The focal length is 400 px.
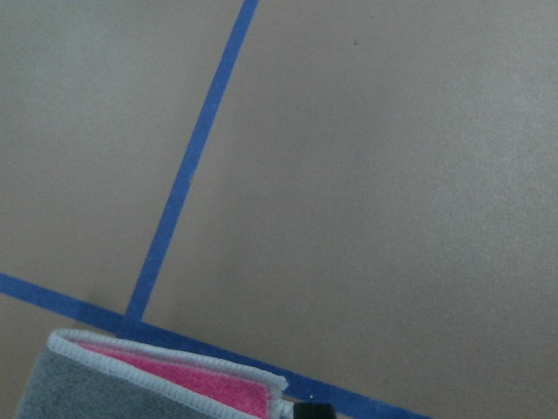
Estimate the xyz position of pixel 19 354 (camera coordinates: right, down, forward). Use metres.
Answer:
(-0.135, 0.077, 0.209)

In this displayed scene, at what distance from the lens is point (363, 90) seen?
224 millimetres

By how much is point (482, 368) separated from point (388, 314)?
1.69 inches

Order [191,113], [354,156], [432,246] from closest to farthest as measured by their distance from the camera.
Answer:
[432,246] < [354,156] < [191,113]

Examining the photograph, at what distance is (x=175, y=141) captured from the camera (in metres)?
0.236

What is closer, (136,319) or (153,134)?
(136,319)

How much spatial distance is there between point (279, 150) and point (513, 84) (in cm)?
12.7

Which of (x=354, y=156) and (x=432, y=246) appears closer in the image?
(x=432, y=246)

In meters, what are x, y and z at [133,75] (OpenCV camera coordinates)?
(-0.093, -0.085, 0.259)

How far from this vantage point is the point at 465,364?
0.559 feet

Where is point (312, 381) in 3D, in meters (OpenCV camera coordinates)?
(0.015, 0.077, 0.179)

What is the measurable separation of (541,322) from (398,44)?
0.526 ft

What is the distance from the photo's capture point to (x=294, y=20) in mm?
249

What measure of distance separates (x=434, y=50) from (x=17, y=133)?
26.2cm

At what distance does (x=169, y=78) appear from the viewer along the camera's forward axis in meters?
0.252

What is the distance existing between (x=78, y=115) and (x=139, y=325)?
0.142 metres

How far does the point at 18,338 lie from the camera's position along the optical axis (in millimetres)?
212

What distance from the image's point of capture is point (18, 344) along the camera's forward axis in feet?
0.692

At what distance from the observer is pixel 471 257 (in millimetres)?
184

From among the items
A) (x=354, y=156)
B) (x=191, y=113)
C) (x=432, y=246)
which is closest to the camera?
(x=432, y=246)

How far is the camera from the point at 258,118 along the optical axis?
23.0cm

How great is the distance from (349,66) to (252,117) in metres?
0.063
